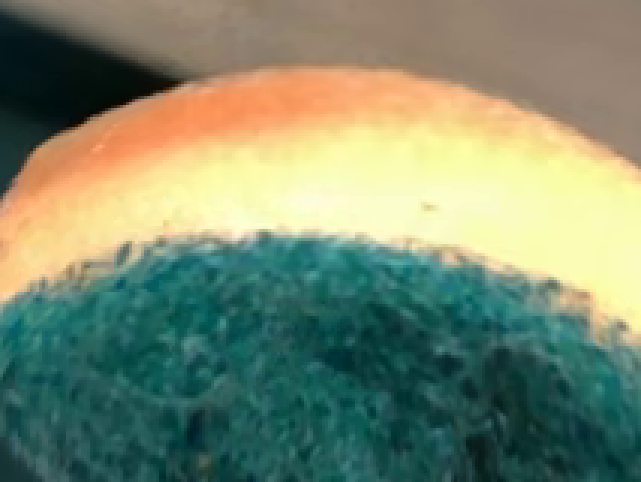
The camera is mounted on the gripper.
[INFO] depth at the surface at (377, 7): 366 mm
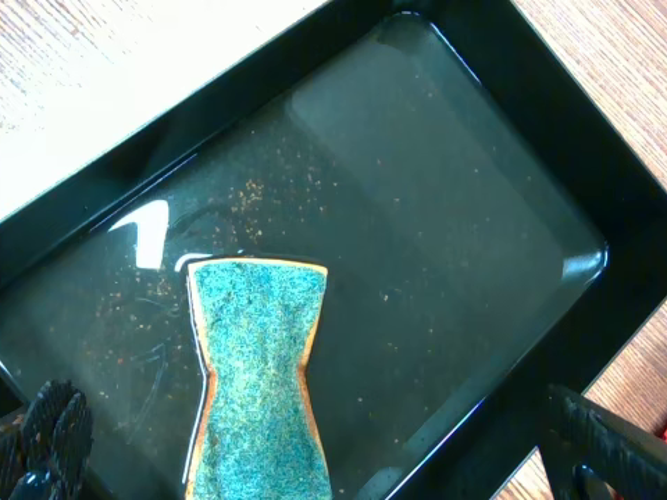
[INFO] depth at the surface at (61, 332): 177 mm
